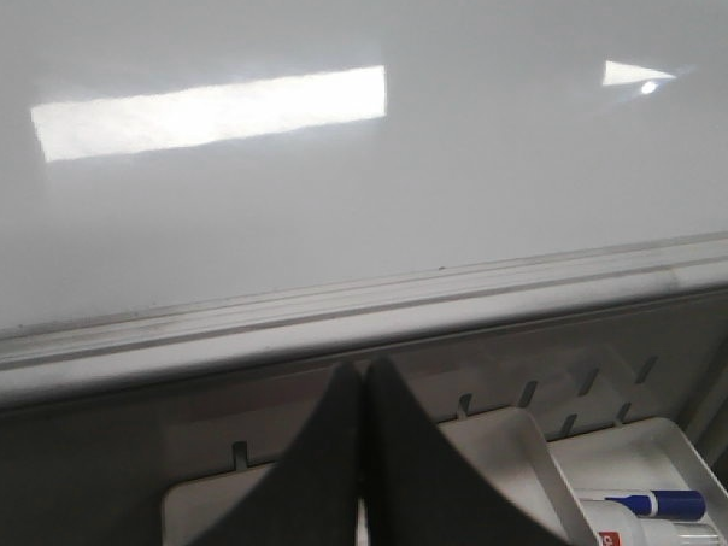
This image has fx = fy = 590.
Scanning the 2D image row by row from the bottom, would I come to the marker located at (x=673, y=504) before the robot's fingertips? yes
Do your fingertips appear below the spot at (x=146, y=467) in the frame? no
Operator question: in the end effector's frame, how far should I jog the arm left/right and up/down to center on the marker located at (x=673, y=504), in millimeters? right: 177 and down: 188
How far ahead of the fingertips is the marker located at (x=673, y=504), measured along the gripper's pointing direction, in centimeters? 16.5
